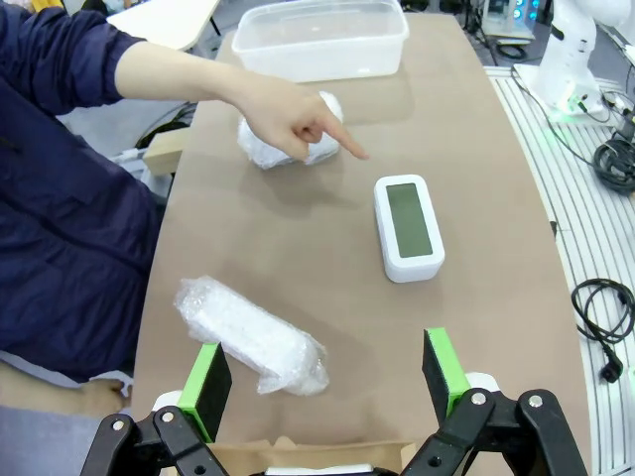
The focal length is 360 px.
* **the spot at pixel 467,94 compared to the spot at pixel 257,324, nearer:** The spot at pixel 257,324
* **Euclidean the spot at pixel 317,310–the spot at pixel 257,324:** 10.1 cm
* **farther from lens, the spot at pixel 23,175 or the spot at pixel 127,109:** The spot at pixel 127,109
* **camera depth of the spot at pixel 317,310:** 44.5 cm
